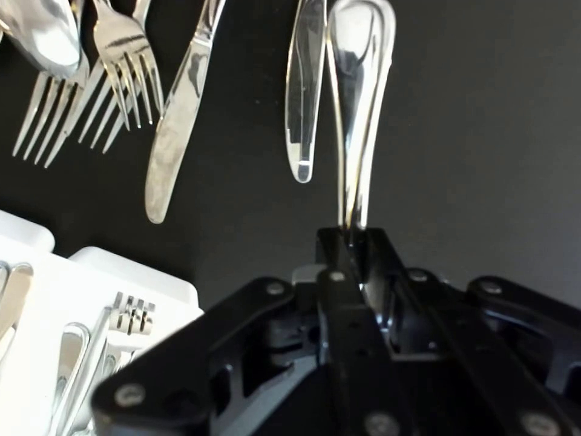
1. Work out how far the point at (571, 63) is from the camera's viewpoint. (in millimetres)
243
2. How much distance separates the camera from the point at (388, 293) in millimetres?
139
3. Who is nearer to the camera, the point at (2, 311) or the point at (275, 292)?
point at (275, 292)
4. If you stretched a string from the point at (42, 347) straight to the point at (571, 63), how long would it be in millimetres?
368
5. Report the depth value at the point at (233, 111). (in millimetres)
247
